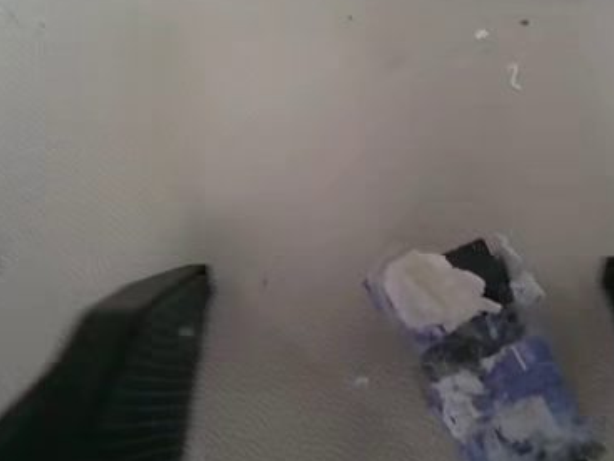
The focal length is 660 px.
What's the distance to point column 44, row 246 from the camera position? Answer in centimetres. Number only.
10.4
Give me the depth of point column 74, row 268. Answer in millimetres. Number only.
103
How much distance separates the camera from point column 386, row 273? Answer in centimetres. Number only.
9.0
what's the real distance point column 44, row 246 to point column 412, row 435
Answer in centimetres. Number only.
6.2
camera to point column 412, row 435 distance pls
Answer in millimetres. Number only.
95
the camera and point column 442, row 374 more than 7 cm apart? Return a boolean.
true
